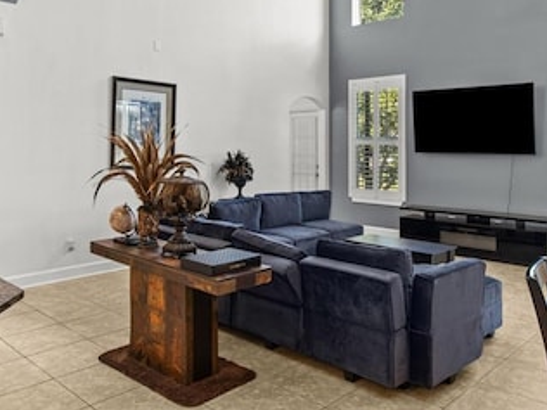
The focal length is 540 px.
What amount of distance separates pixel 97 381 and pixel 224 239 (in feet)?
3.95

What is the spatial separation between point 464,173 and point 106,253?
17.5 ft

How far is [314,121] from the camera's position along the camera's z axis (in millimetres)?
8649

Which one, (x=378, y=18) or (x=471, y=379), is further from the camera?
(x=378, y=18)

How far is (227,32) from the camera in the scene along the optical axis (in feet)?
23.2

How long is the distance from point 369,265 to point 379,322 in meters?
0.33

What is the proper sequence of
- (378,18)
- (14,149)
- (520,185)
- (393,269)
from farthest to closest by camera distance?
(378,18), (520,185), (14,149), (393,269)

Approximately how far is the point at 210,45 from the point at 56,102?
7.69ft

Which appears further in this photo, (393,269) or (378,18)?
(378,18)

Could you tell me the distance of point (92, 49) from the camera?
219 inches

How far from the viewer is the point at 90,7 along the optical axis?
18.1 ft

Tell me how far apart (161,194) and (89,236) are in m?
3.01

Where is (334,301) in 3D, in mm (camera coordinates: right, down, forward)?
(358, 563, 3310)

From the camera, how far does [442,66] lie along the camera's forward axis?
24.2 feet

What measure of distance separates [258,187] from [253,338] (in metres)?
3.97

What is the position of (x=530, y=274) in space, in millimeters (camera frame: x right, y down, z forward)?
(855, 222, 1881)

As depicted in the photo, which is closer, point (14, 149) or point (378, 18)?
point (14, 149)

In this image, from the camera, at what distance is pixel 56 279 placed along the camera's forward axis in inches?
216

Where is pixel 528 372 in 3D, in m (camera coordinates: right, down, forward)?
(1.57, 1.02, 3.55)

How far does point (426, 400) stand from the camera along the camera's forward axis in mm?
3170

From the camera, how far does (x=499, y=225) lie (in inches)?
260

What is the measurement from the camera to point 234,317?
4.05 m

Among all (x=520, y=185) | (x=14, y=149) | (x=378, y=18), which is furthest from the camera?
(x=378, y=18)
